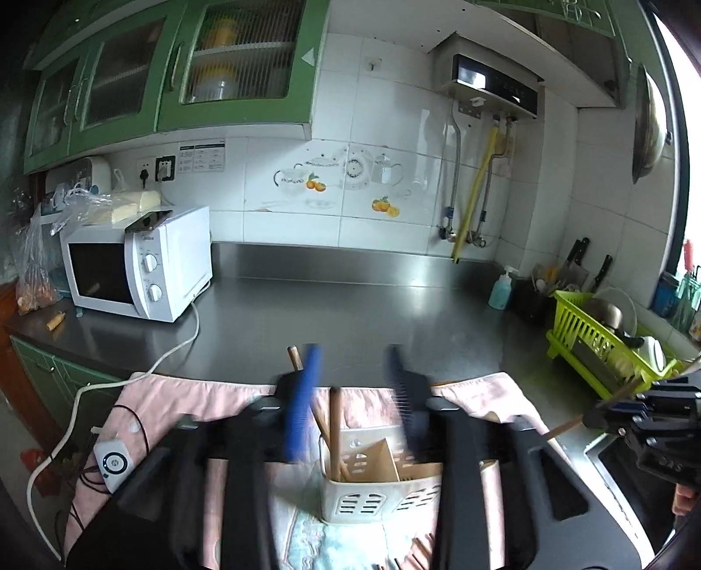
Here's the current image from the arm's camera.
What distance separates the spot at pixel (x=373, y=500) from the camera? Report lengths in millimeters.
194 mm
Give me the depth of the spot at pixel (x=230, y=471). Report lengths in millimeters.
51 mm
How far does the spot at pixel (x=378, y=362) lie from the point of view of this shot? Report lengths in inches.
22.4 in
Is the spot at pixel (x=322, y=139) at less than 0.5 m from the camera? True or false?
false
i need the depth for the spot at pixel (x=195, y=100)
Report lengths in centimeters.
47.3 cm
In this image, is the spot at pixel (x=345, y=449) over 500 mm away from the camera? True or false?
false
